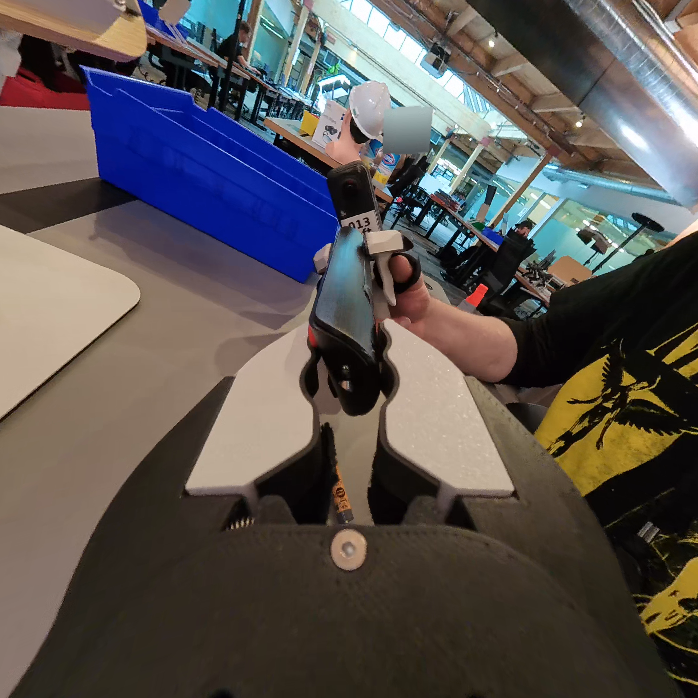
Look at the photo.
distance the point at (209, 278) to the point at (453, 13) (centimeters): 754.8
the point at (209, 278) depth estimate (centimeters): 31.4
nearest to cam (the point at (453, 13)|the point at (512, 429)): point at (512, 429)
